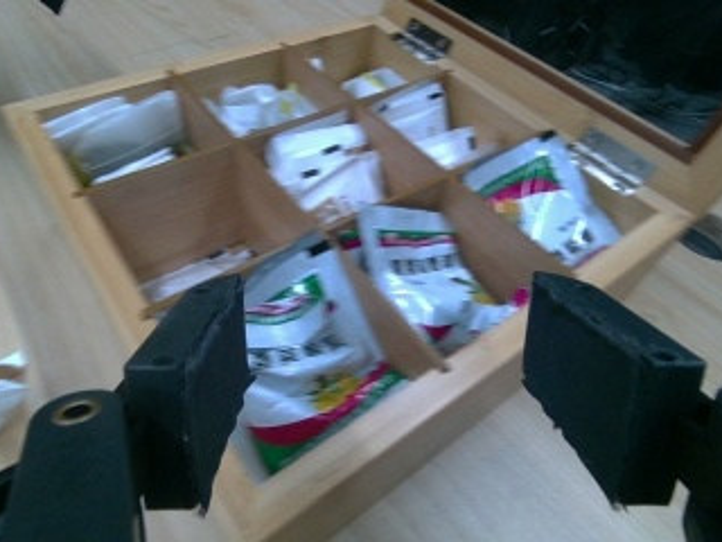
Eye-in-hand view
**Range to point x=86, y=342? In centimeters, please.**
Depth: 23.1 centimeters.

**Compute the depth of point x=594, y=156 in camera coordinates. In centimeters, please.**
I'd say 24.7 centimeters.

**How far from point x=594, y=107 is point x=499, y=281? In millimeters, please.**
They're about 107 millimeters apart.

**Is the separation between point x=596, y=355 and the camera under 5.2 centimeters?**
no

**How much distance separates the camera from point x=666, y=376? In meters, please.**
I'd estimate 0.067 meters.

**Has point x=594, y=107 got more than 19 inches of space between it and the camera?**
no

